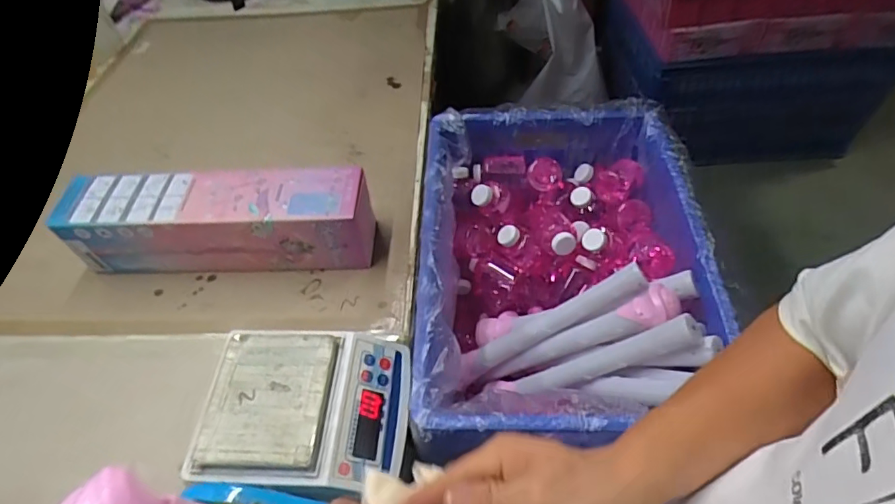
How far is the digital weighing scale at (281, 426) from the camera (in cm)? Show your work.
Endpoints: (197, 422), (408, 420)
Real size ≈ 24.0 cm
Apparent size = √((408 - 197)² + (422 - 420)²) = 211 px
Focal length ≈ 500 px
Depth = focal length × real size / apparent size = 500 × 24.0 / 211 = 56.9 cm
